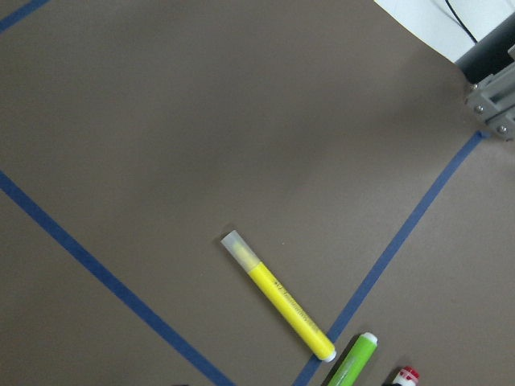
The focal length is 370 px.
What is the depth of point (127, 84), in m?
0.343
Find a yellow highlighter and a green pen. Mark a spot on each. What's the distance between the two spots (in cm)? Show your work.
Yellow highlighter: at (265, 281), depth ≈ 31.7 cm
Green pen: at (348, 373), depth ≈ 30.6 cm
Gap in the image plane ≈ 9.9 cm
Depth gap = 31.7 - 30.6 = 1.1 cm
Total distance = √(gap in the image plane² + depth gap²) = √(9.9² + 1.1²) = 10.0 cm
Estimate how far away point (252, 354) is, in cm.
30.5
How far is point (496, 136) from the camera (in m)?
0.403
